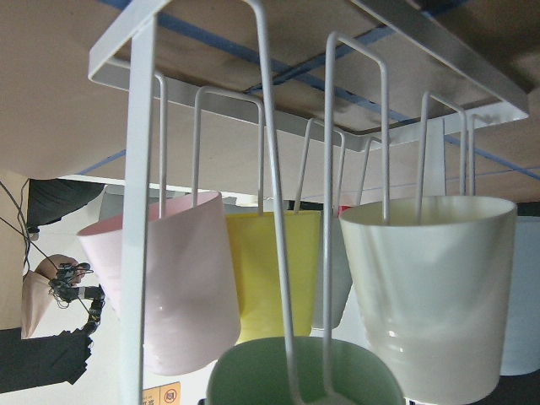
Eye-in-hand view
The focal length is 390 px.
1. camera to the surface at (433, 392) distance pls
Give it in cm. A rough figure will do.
16
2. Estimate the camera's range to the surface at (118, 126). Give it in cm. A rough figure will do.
32
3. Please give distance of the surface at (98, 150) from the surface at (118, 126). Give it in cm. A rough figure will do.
9
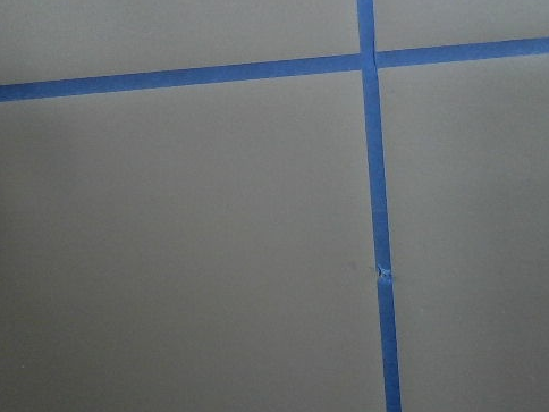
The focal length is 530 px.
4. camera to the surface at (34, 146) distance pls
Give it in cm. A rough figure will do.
33
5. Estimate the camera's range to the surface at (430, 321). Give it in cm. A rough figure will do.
34
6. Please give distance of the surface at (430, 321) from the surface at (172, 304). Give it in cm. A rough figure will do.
17
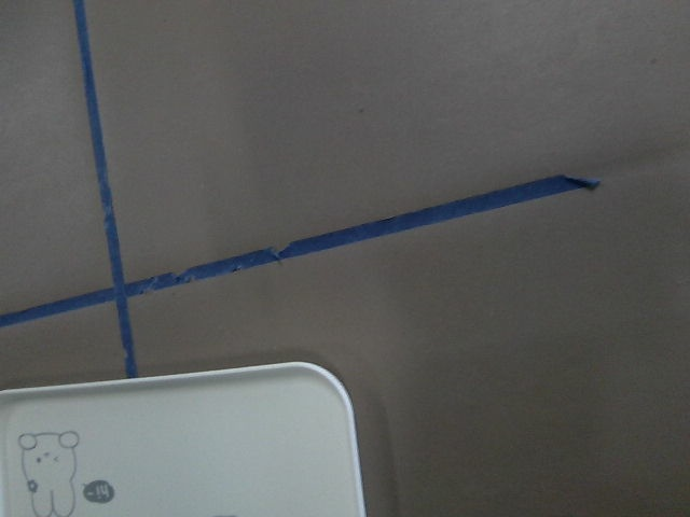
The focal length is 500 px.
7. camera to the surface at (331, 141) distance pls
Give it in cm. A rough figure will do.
32
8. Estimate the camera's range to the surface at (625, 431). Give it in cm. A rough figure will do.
26
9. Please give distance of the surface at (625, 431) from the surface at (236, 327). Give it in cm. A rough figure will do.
24
